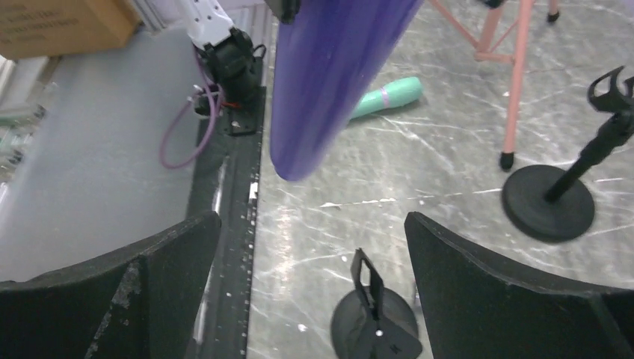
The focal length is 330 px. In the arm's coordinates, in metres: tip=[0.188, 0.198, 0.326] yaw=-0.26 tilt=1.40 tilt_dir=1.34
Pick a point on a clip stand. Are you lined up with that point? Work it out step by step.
Clip stand: pixel (546, 197)
Spot straight below the gripper: (358, 314)
Offset right in the image ≈ 0.265 m
Offset up in the image ≈ 0.141 m
Image right, in the arm's axes = (cos(yaw), sin(yaw)) = (cos(-0.26), sin(-0.26)) = (0.966, -0.257)
Image up, in the arm's axes = (-sin(yaw), cos(yaw)) = (0.257, 0.966)
Move = offset right · image right + offset up · image up = 0.265 · (0.966, -0.257) + 0.141 · (0.257, 0.966) = (0.292, 0.068) m
New position = tip + move = (0.188, 0.198) + (0.292, 0.068) = (0.480, 0.266) m
Length of the move = √(0.292² + 0.068²) = 0.300 m
Lined up (within 0.02 m)? 0.300 ≥ 0.02, so no
